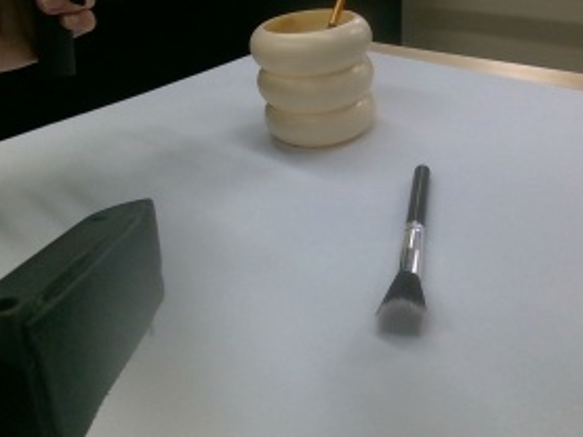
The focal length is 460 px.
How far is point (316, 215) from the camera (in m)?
0.32
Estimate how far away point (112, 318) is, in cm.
7.0
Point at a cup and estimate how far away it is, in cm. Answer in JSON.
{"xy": [312, 57], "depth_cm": 34.9}
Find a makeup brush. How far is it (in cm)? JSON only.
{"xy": [400, 309], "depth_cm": 23.4}
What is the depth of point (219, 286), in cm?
26.6
